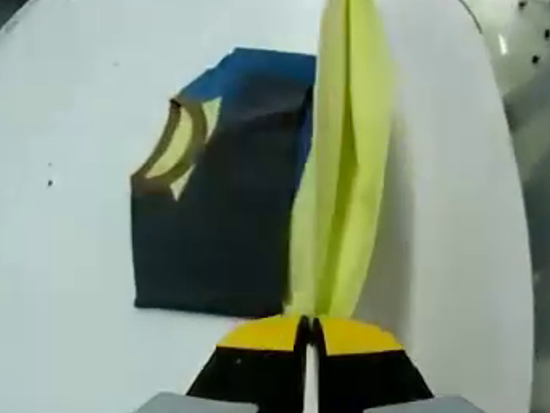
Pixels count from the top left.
Operator: Which is closest to the camera between the yellow garment at column 341, row 146 and the white bench at column 33, row 196? Tell me briefly.
Robot: Looks like the yellow garment.
Operator: Which is closest to the camera between the point at column 141, row 310 and the point at column 334, row 252? Tell me briefly.
Robot: Looks like the point at column 334, row 252.
Operator: Which is closest to the camera between the point at column 504, row 368 and the point at column 291, row 142? Tell me briefly.
Robot: Looks like the point at column 504, row 368.
